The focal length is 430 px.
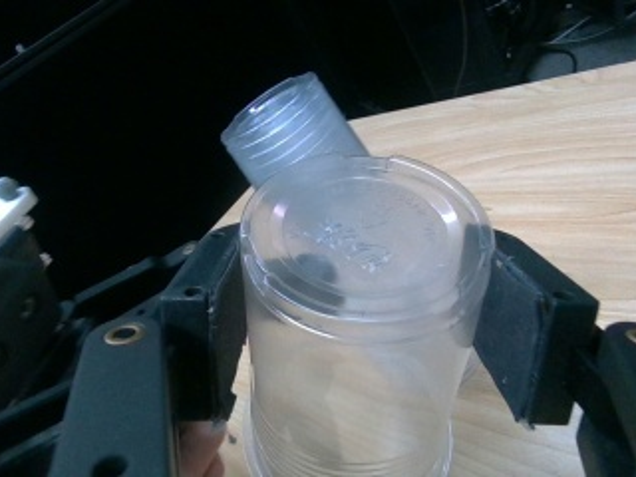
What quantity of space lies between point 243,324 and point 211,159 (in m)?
1.110

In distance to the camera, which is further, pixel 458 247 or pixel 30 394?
pixel 30 394

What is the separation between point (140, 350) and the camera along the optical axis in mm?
63

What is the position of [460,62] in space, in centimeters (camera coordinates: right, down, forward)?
(48.2, -59.8, 146.7)

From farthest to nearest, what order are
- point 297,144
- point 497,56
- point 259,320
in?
point 497,56
point 297,144
point 259,320

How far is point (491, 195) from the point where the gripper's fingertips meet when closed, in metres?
0.278

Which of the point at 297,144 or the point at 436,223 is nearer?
the point at 436,223

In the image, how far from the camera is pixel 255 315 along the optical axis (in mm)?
87

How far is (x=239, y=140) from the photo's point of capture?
17.7 cm

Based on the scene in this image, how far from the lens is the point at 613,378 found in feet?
0.211

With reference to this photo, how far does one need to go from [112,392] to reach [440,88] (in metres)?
1.665

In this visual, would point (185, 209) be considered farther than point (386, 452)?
Yes

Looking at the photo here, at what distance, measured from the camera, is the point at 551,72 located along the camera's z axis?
5.251 feet

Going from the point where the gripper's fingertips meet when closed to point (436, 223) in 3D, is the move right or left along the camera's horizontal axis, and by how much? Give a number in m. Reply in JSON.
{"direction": "right", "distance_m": 0.017}

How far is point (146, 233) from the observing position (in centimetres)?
104.5

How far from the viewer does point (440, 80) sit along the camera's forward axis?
1.531 m

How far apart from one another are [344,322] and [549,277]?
0.038 m

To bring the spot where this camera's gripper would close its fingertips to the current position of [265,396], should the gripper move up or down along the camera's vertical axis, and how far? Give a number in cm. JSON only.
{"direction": "down", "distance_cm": 2.7}

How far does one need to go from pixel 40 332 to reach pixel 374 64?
5.287 feet

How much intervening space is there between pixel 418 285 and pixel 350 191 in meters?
0.028

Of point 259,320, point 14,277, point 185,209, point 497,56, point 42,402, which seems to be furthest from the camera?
point 497,56

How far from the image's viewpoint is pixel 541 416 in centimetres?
7.9

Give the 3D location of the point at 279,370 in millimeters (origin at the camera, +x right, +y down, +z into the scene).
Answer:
(-8, 27, 88)

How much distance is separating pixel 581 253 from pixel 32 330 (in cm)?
28.7

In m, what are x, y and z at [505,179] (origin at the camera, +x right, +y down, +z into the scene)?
(0.155, -0.048, 0.358)

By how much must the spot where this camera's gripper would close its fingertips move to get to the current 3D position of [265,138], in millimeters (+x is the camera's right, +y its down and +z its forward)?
(-28, -48, 58)

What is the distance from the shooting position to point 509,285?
8.3 centimetres
